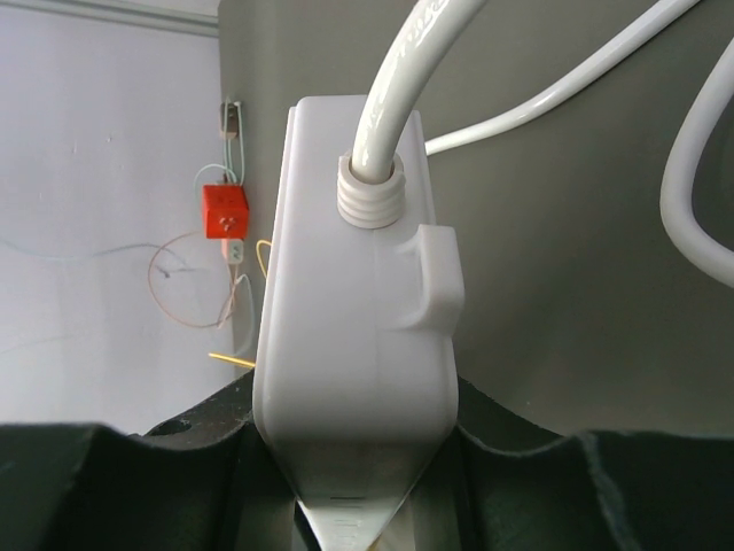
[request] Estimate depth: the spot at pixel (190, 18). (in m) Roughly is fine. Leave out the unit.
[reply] 0.83
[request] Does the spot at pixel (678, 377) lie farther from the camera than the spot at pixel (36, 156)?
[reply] nope
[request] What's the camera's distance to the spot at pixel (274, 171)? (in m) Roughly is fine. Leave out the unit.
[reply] 0.52
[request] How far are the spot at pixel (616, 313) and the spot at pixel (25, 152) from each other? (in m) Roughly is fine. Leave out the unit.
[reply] 0.95
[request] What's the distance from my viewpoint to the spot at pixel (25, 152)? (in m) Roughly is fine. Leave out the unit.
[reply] 0.77
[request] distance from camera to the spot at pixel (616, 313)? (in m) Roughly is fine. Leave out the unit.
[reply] 0.15
